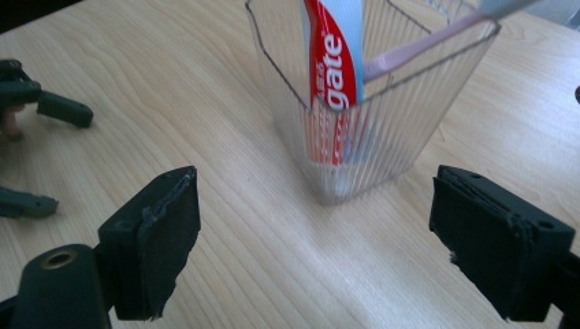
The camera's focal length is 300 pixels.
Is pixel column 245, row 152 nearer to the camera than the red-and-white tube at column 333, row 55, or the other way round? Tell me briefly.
The red-and-white tube at column 333, row 55 is nearer.
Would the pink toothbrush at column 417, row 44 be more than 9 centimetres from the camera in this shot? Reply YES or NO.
YES.
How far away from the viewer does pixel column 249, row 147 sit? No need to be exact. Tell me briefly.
Looks like 25 centimetres.
